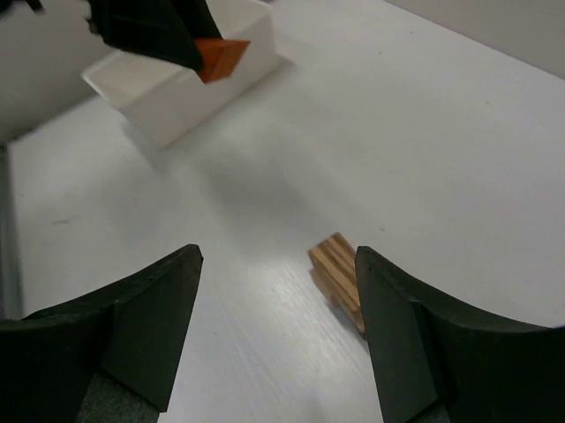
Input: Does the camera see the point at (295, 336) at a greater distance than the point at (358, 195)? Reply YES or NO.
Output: NO.
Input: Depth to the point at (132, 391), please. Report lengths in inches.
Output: About 3.4 inches.
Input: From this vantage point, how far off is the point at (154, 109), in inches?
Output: About 18.3 inches.
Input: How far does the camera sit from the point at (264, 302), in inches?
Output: About 13.7 inches.
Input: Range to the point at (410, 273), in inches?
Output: About 13.1 inches.
